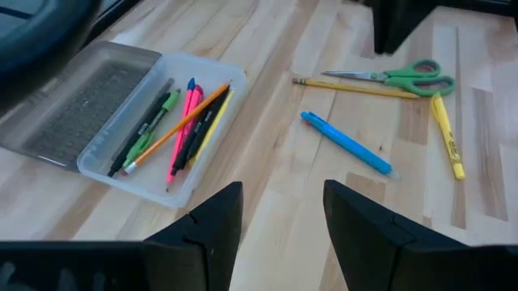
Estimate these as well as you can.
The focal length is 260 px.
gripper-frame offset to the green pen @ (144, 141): 16.2 centimetres to the left; 5.2 centimetres down; 22.5 centimetres forward
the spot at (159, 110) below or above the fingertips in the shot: above
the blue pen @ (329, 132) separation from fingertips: 25.2 centimetres
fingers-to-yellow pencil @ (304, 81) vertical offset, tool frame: 1.4 centimetres up
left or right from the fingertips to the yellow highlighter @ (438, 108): right
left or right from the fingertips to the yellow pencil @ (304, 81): right
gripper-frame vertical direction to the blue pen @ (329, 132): down
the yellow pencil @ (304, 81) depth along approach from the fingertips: 32.6 centimetres
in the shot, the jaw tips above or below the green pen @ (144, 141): below
